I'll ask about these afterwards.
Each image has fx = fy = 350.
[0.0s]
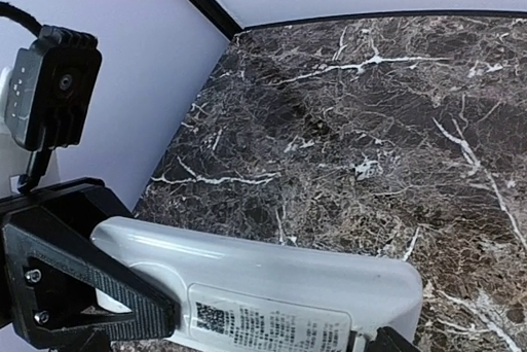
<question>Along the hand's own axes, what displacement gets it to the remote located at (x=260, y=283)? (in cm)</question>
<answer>Right by 0.6 centimetres / up by 0.8 centimetres / forward by 2.1 centimetres</answer>
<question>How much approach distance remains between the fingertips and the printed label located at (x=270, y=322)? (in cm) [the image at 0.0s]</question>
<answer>1.3 centimetres</answer>
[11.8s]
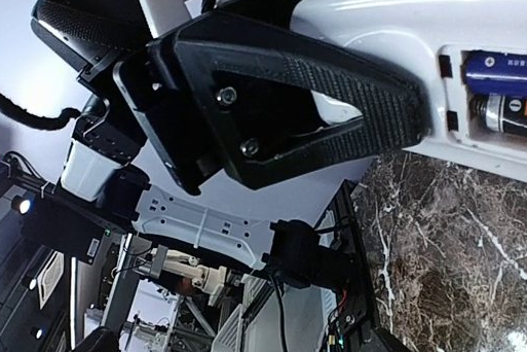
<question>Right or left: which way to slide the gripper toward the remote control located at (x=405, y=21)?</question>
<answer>Right</answer>
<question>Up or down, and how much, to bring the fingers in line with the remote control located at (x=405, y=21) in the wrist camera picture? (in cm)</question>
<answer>Up by 8.8 centimetres</answer>
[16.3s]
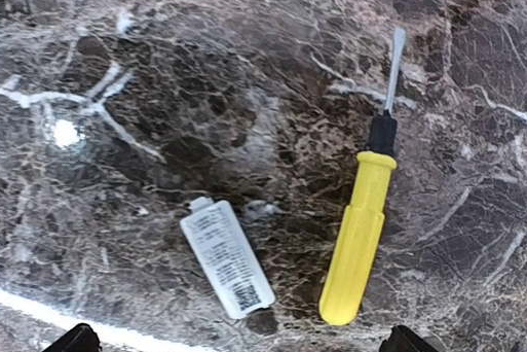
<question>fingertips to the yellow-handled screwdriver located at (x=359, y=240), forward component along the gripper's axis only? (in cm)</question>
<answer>5.8 centimetres</answer>
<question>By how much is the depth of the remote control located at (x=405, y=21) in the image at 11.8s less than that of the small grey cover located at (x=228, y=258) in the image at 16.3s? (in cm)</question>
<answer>9.0 centimetres</answer>
